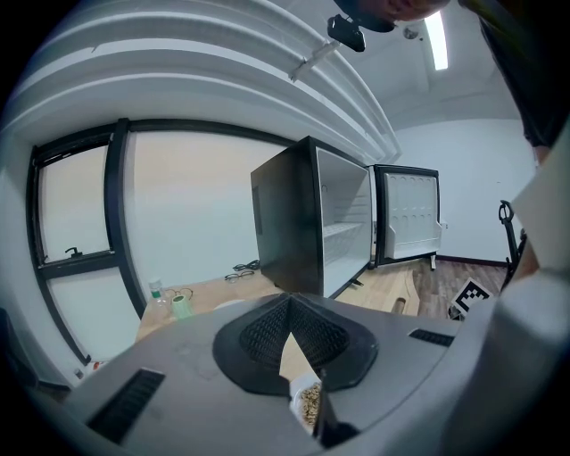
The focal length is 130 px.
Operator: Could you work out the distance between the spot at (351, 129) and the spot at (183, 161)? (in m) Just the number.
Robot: 1.792
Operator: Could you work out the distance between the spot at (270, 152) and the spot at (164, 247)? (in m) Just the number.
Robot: 1.149
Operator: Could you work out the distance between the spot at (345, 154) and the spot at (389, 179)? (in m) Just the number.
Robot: 0.277
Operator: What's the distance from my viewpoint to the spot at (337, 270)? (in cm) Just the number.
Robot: 50.9
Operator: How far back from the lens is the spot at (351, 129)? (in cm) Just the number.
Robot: 133.5
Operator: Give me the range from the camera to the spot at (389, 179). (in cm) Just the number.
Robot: 48.4
